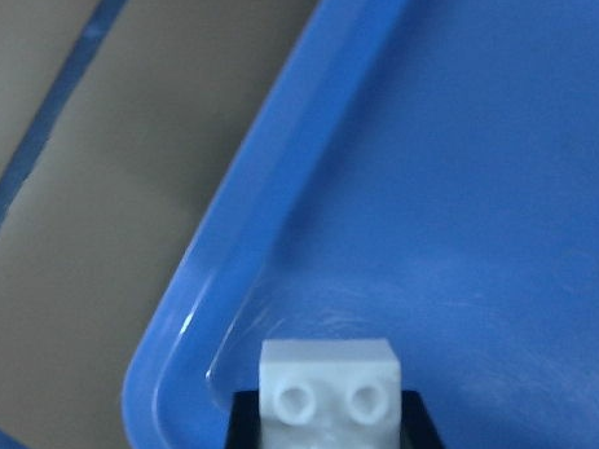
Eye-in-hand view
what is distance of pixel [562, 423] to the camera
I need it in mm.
238 mm
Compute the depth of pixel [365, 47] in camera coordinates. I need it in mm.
219 mm
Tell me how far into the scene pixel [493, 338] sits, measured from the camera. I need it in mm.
238 mm
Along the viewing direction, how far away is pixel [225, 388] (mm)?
249 mm
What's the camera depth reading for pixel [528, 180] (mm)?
232 mm
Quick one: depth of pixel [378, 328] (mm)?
242 mm
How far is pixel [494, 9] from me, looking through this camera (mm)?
229 mm
